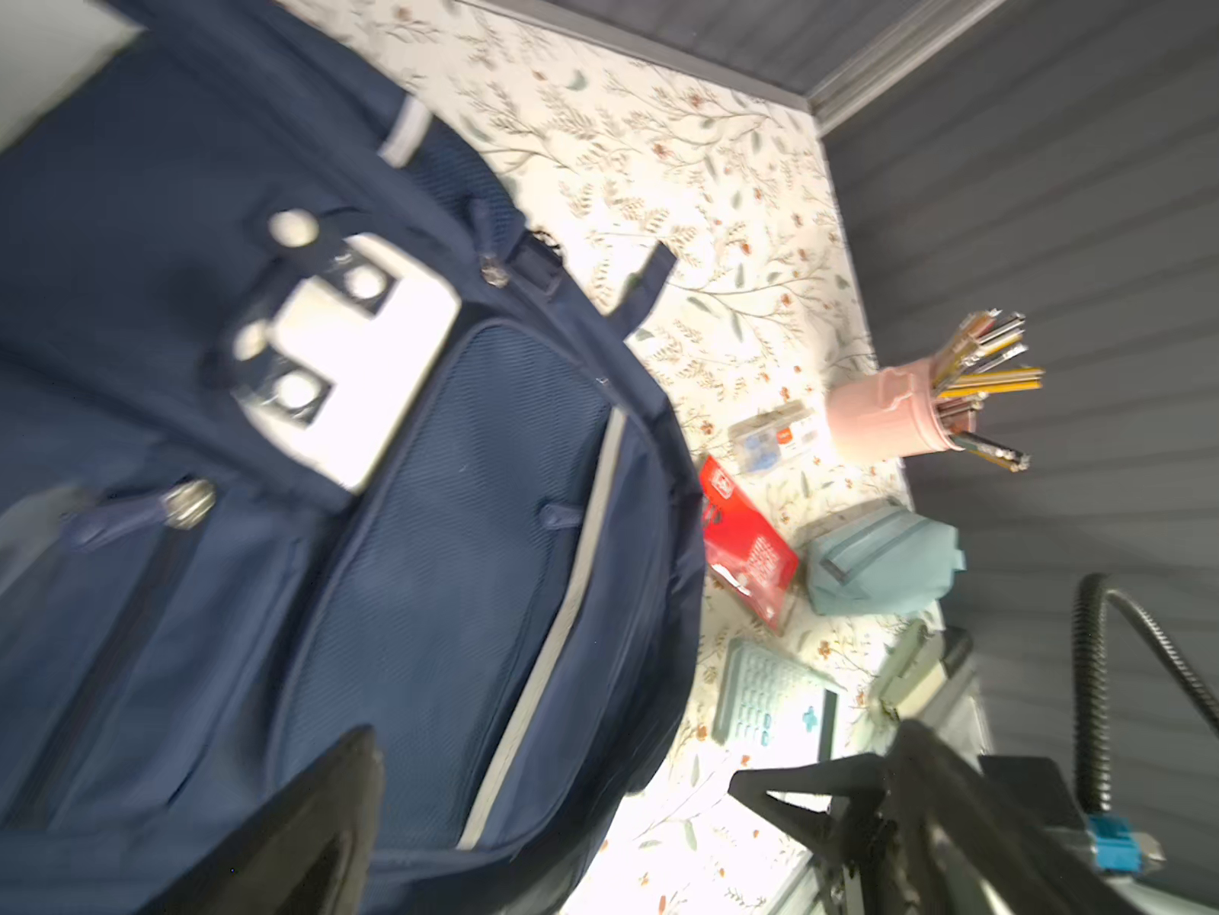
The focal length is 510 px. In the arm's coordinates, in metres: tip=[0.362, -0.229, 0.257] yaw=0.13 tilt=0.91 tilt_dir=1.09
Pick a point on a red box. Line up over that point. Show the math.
Red box: pixel (747, 555)
Spot straight below the gripper: (396, 659)
Gap right in the picture ≈ 0.308 m
Gap up in the picture ≈ 0.055 m
Picture right, in the arm's axes = (cos(yaw), sin(yaw)) = (cos(0.13), sin(0.13)) = (0.992, 0.130)
Picture up, in the arm's axes = (-sin(yaw), cos(yaw)) = (-0.130, 0.992)
Move = gap right × picture right + gap up × picture up = 0.308 × (0.992, 0.130) + 0.055 × (-0.130, 0.992) = (0.298, 0.095) m
Goal = tip + move = (0.362, -0.229) + (0.298, 0.095) = (0.660, -0.134) m
Distance to move = √(0.298² + 0.095²) = 0.313 m
Already lined up (within 0.02 m)? 0.313 ≥ 0.02, so no
